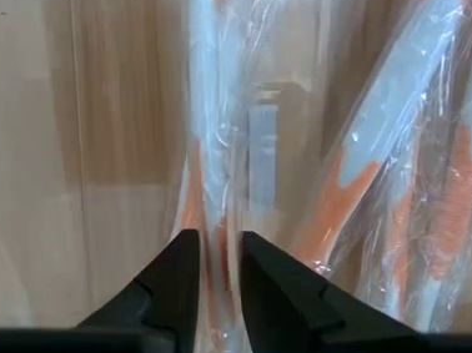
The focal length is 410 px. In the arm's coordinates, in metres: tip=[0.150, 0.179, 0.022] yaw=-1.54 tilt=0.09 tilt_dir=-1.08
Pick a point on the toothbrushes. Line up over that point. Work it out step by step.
Toothbrushes: pixel (211, 139)
Spot straight below the gripper: (207, 206)
Error right in the image ≈ 0.001 m
Error up in the image ≈ 0.022 m
Image right, in the arm's axes = (cos(yaw), sin(yaw)) = (cos(-1.54), sin(-1.54)) = (0.031, -1.000)
Image up, in the arm's axes = (-sin(yaw), cos(yaw)) = (1.000, 0.031)
Move = error right × image right + error up × image up = 0.001 × (0.031, -1.000) + 0.022 × (1.000, 0.031) = (0.022, 0.000) m
Goal = tip + move = (0.150, 0.179) + (0.022, 0.000) = (0.172, 0.179) m
Length of the move = √(0.022² + 0.000²) = 0.022 m
Lined up to begin with (within 0.02 m)? 0.022 ≥ 0.02, so no
